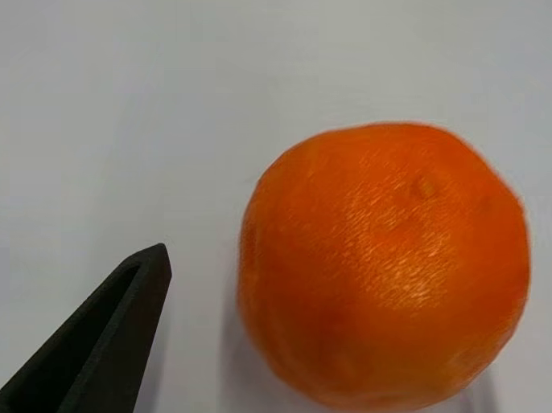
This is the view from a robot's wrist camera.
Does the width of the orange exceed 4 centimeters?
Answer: Yes.
